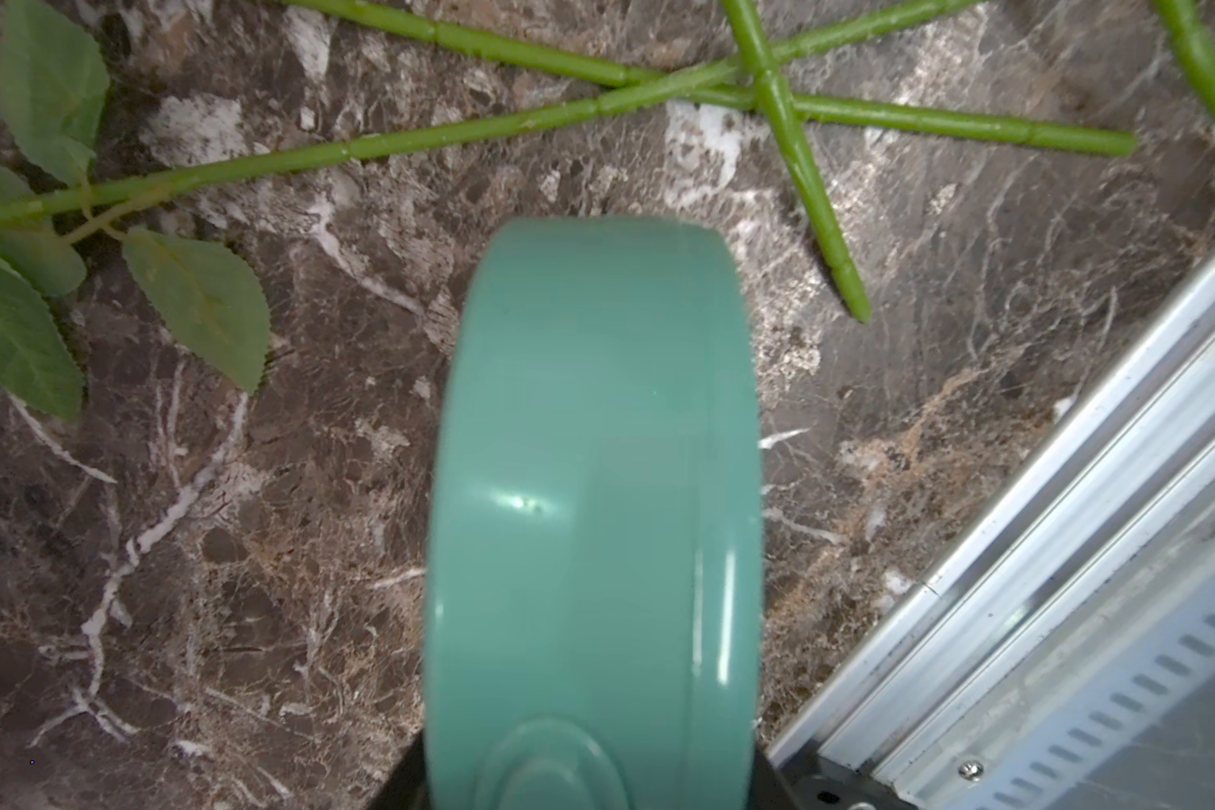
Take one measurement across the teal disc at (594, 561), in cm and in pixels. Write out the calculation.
Actual size ≈ 3.7 cm
Edges: (427, 557), (762, 565)
Apparent size = √((762 − 427)² + (565 − 557)²) = 335 px
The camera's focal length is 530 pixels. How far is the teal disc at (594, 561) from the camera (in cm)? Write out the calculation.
Depth = focal length × actual size ÷ apparent size = 530 × 3.7 ÷ 335 = 5.9 cm
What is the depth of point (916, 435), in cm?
18.2
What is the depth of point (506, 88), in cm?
14.6
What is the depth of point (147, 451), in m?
0.191
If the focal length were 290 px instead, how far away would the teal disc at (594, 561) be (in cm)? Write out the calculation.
Depth = focal length × actual size ÷ apparent size = 290 × 3.7 ÷ 335 = 3.2 cm
